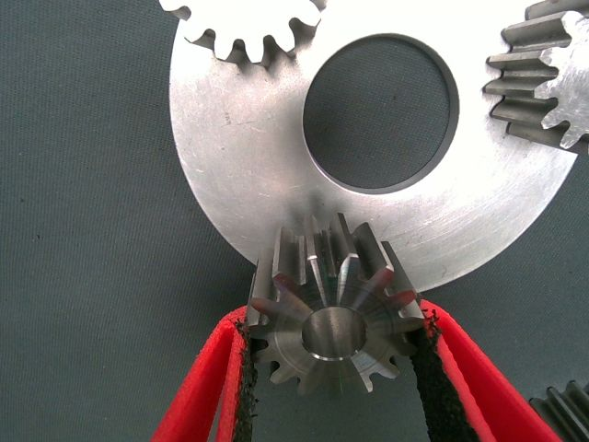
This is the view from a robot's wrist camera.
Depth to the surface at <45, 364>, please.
16.0 cm
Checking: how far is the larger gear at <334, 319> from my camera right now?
8.2 cm
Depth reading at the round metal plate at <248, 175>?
12.0 cm
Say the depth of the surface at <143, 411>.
17.1 cm
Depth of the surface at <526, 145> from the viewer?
11.6 cm
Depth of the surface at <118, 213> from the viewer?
13.4 cm
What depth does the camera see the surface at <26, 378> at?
16.3 cm
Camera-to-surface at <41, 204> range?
13.2 cm
